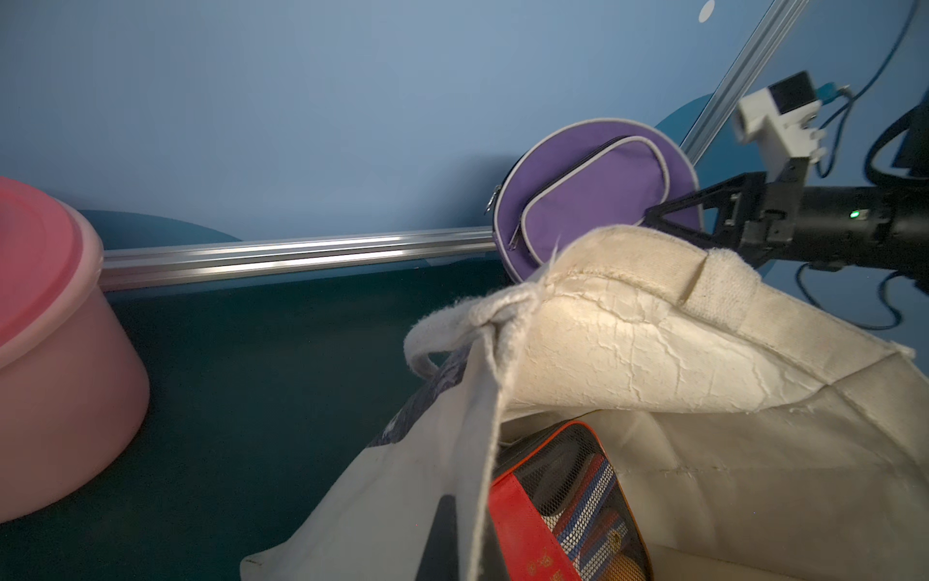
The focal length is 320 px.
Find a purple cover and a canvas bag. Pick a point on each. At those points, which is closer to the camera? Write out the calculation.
Purple cover: at (607, 194), depth ≈ 33.3 cm
Canvas bag: at (753, 410), depth ≈ 17.9 cm
Comparison: 17.9 < 33.3
Answer: canvas bag
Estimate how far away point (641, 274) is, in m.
0.152
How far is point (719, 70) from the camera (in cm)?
56.6
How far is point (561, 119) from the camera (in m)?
0.509
